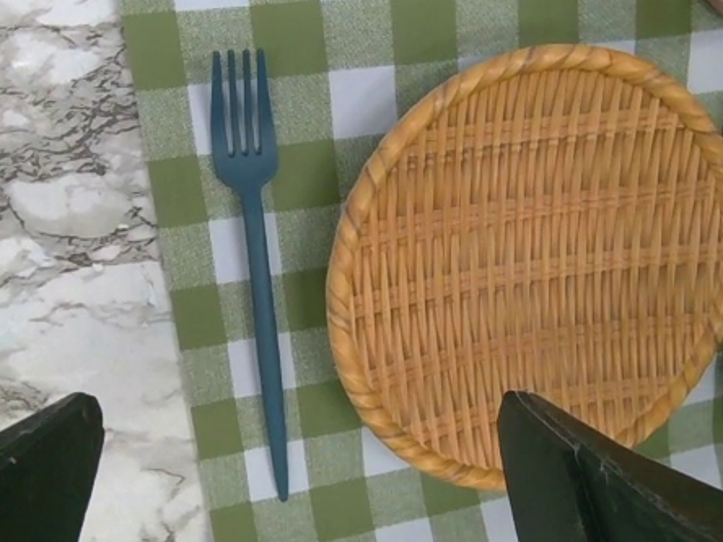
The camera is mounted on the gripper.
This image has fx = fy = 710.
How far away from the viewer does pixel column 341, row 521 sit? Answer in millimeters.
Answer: Estimated at 299 millimeters.
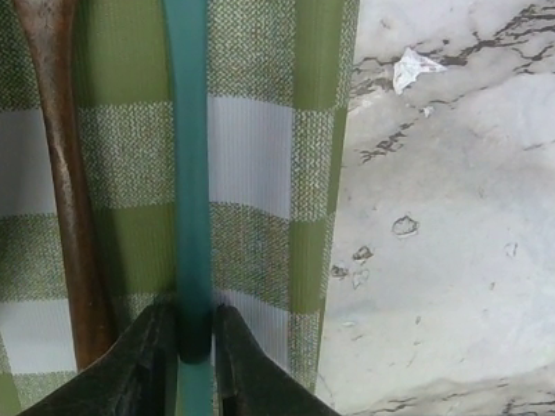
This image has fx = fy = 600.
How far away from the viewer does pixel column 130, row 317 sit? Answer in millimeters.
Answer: Estimated at 143 millimeters.
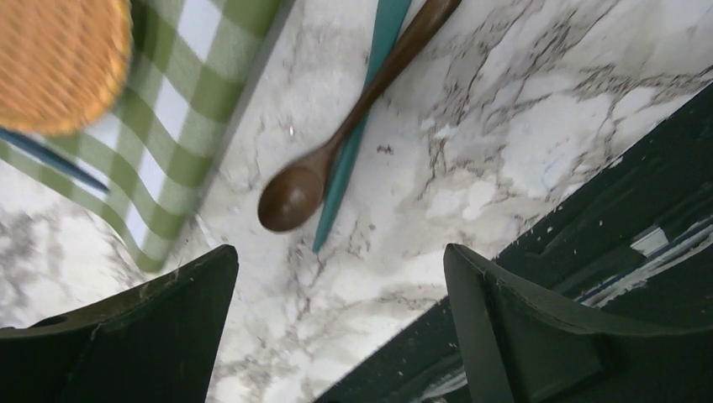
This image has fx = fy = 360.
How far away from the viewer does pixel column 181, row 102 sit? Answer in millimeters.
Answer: Estimated at 187 millimeters.
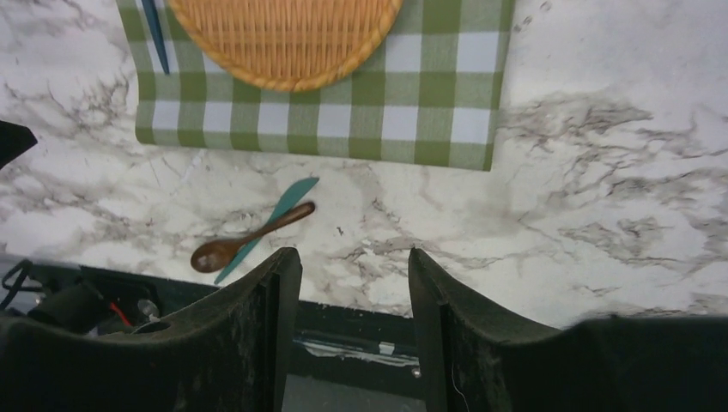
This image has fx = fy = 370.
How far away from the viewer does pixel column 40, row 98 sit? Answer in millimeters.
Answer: Estimated at 361 millimeters.
